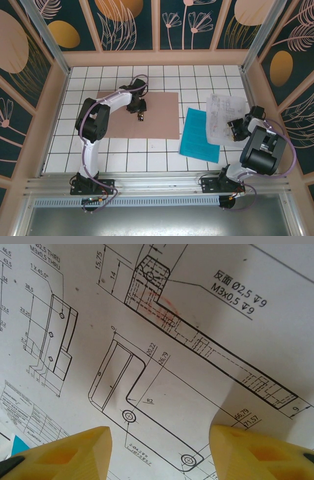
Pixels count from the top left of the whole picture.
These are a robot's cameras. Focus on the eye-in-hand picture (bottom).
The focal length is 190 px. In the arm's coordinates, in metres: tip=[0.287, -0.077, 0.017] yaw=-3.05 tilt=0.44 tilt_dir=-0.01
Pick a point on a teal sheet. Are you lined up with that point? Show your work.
Teal sheet: pixel (17, 443)
Where the gripper would land: (167, 426)
Gap right in the image ≈ -0.163 m
Gap up in the image ≈ -0.080 m
Image right, in the arm's axes = (cos(yaw), sin(yaw)) = (cos(-3.05), sin(-3.05)) = (-0.996, -0.091)
Image up, in the arm's axes = (-sin(yaw), cos(yaw)) = (0.091, -0.996)
Move = gap right × image right + gap up × image up = -0.163 × (-0.996, -0.091) + (-0.080) × (0.091, -0.996) = (0.155, 0.095) m
Target = tip + move = (0.287, -0.077) + (0.155, 0.095) = (0.442, 0.018) m
Distance to move = √(0.155² + 0.095²) = 0.182 m
Lined up (within 0.02 m)? 0.182 ≥ 0.02, so no
